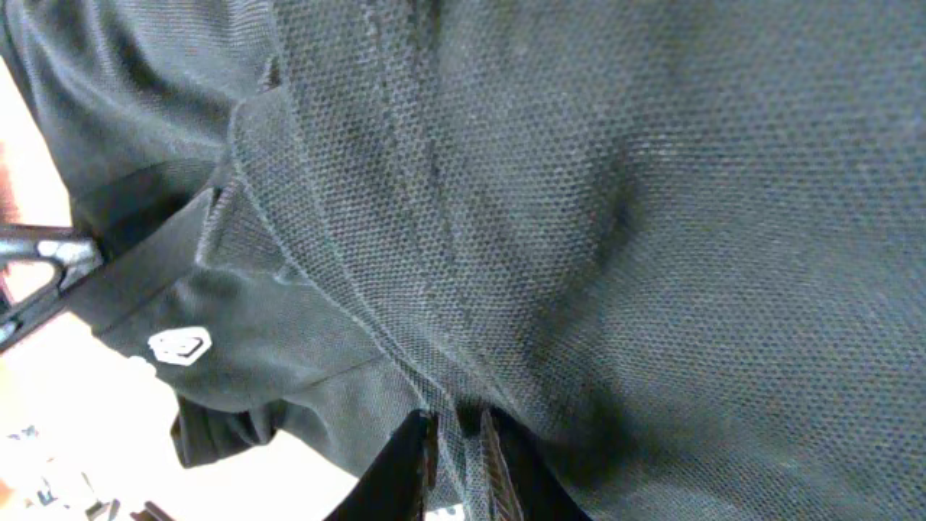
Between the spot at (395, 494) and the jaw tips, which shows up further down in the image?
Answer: The spot at (395, 494).
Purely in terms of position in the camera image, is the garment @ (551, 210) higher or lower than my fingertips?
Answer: Higher.
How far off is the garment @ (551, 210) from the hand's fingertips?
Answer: 52 mm.
